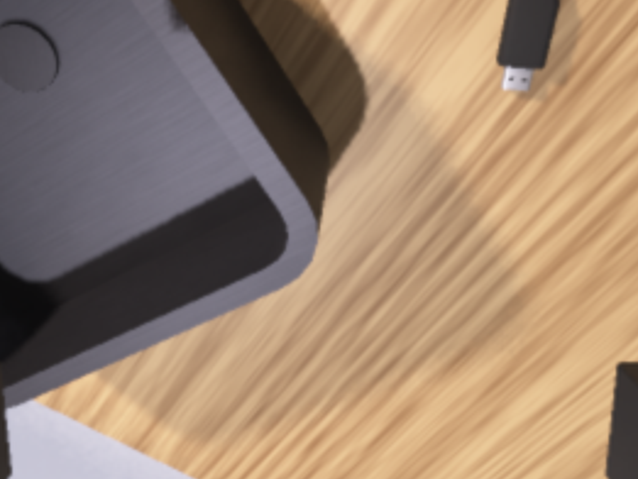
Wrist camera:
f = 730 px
[INFO] range to the spot at [595, 362]: 261 millimeters
[INFO] the coin at [23, 57] z-depth: 211 millimeters
[INFO] depth reading for the plug at [526, 30]: 194 millimeters
[INFO] the tray at [55, 174] observed depth: 235 millimeters
[INFO] the spot at [160, 362] distance from viewpoint: 280 millimeters
[INFO] deeper of the spot at [592, 353] and the spot at [123, 343]: the spot at [592, 353]
